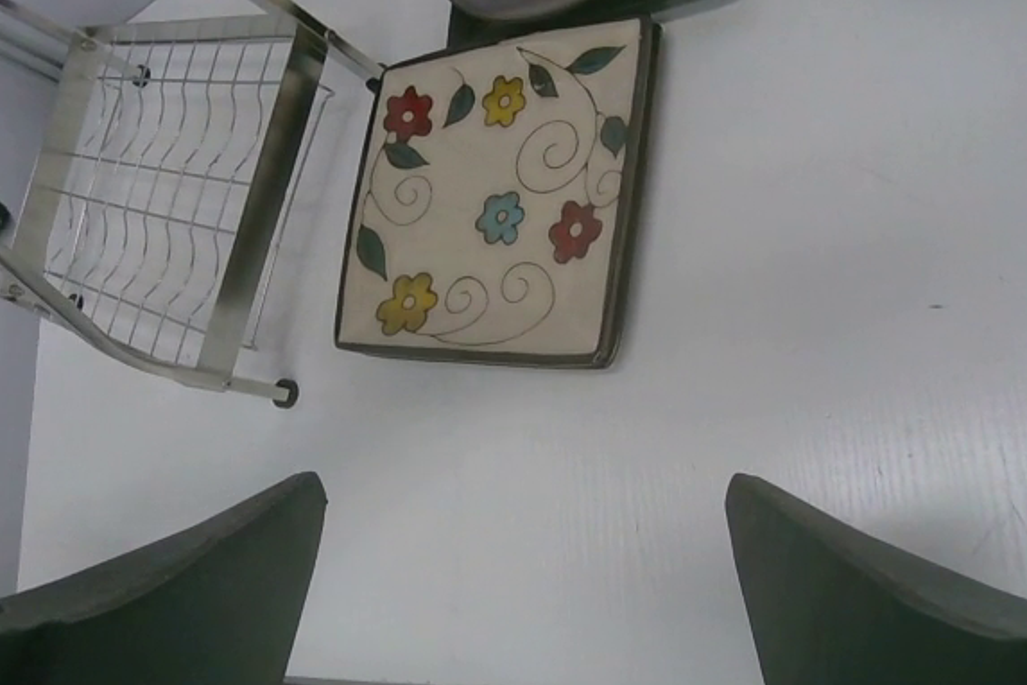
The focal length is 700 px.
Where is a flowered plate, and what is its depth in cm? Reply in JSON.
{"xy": [499, 189], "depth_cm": 44.2}
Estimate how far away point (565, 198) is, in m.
0.41
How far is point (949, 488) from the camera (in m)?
0.31
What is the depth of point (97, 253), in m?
0.73
